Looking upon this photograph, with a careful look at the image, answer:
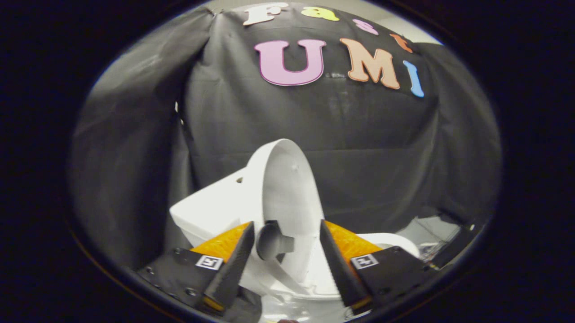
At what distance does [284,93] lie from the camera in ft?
1.71

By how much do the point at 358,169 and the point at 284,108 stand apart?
0.46 m

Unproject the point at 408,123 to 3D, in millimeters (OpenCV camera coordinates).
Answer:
(651, -283, 587)

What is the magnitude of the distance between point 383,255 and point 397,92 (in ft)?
2.74

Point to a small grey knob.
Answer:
(268,241)

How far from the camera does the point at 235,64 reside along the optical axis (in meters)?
0.45

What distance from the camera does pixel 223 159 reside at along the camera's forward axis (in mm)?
557

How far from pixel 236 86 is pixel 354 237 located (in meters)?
0.66

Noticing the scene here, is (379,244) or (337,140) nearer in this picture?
(379,244)

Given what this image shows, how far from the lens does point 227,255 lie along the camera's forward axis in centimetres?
7.5

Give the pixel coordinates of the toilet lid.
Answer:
(287,197)

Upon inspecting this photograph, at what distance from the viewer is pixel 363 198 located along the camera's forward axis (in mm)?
689

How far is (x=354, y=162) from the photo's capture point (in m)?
0.63

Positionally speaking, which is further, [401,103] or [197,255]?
[401,103]

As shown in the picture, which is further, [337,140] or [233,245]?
[337,140]

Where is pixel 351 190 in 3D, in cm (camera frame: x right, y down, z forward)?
(29.6, 12.9, 66.8)

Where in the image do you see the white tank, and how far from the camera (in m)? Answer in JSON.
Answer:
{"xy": [211, 202], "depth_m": 0.191}

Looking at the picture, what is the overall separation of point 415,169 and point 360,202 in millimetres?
474

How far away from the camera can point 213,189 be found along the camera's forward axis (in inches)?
9.10

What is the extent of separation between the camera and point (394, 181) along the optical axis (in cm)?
68.8
